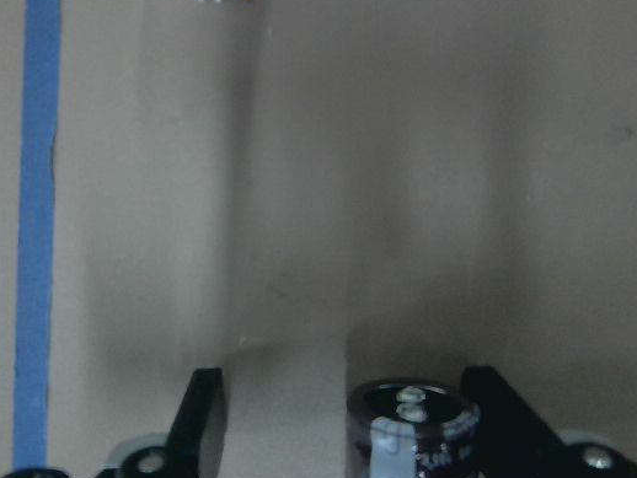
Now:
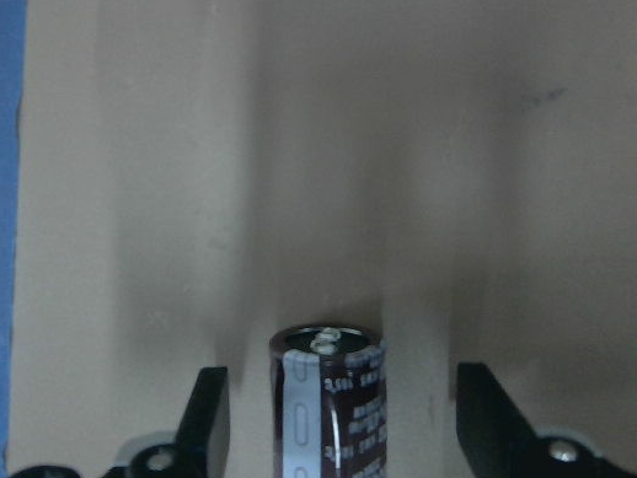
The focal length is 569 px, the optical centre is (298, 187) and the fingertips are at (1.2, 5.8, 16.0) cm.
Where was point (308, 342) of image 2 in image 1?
[393, 405]
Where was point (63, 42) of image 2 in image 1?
[102, 72]
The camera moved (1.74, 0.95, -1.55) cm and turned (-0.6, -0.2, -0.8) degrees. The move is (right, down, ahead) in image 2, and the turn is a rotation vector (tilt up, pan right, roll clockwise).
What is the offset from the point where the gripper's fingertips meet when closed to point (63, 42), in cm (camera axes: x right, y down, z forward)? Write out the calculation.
Same point in image 1: (102, 72)
Lens distortion: small
Without the rotation = (102, 72) rotated by (0.6, 0.2, 0.8) degrees = (105, 63)
Shift in x = 105 - 63 = 42 px
Pixels from centre = 105 - 298 = -193 px
Depth = (focal length × move right - pixels from centre × move ahead) / shift = (569 × 1.74 - (-193) × (-1.55)) / 42 = (990.06 - 299.15) / 42 = 690.91 / 42 = 16.5 cm
Right of the camera = (x - centre x) × depth / focal length = (63 - 298) × 16.5 / 569 = -6.8 cm
Down from the camera = (y - centre y) × depth / focal length = (42 - 187) × 16.5 / 569 = -4.2 cm
Offset = (right, down, depth) - fingertips = (-6.8, -4.2, 16.5) - (1.2, 5.8, 16.0) = (-8.0, -10.0, 0.5) cm
Would the fingertips close on that exact spot? no
